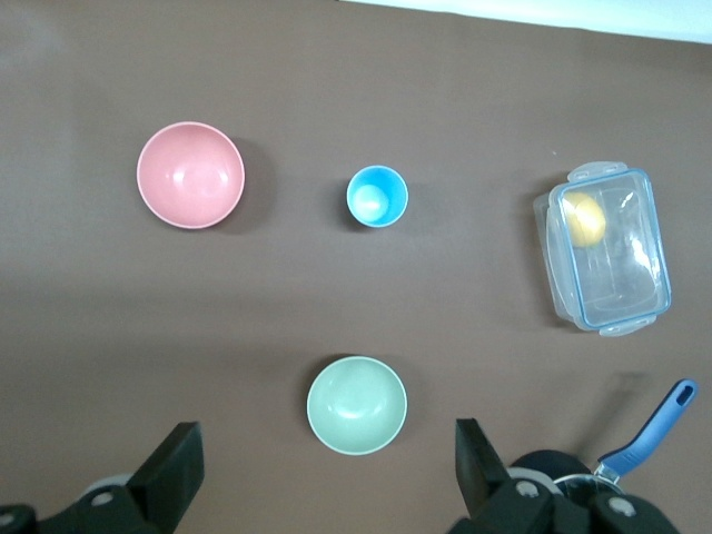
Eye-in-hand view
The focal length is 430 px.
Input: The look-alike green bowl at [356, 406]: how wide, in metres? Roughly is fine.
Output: 0.14 metres
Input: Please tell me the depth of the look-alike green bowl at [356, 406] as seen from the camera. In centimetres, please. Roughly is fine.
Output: The camera is 62 centimetres from the look-alike green bowl at [356, 406].
